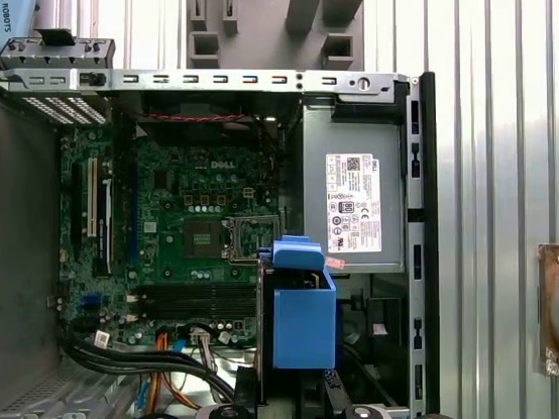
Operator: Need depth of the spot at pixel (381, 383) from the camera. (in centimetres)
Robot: 36.6 centimetres.
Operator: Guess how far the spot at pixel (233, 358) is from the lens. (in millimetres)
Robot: 428 millimetres.
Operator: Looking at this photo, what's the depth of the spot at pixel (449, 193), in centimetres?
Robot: 48.7 centimetres.
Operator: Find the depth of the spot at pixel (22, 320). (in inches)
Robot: 14.2 inches.
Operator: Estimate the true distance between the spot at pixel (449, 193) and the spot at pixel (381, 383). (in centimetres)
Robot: 24.4 centimetres.
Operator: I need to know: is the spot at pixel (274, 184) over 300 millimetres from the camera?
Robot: Yep.
